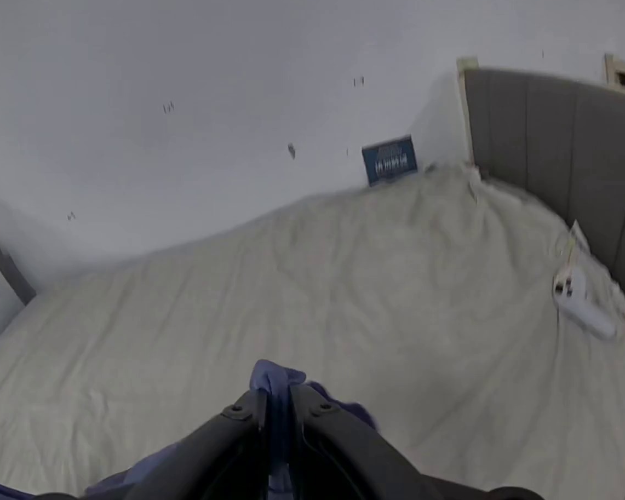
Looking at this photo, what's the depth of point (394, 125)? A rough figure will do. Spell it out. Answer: Ninety-five centimetres.
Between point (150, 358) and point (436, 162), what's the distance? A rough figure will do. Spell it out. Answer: One hundred four centimetres.
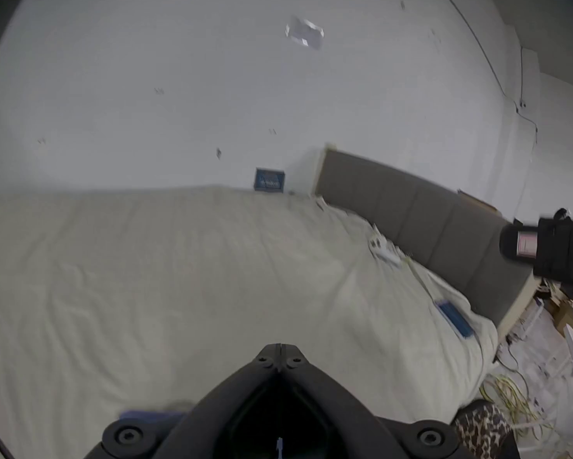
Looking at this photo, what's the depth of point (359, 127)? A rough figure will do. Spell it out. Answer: One hundred thirty-five centimetres.
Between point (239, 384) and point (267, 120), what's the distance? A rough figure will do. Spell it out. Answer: One hundred twenty-one centimetres.
